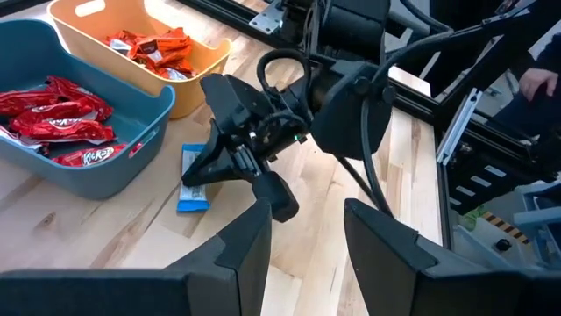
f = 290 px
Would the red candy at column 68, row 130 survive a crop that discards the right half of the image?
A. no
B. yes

B

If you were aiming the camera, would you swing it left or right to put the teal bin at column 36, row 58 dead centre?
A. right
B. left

B

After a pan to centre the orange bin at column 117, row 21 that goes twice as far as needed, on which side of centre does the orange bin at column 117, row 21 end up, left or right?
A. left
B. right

B

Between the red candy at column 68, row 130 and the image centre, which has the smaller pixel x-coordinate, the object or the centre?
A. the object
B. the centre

A

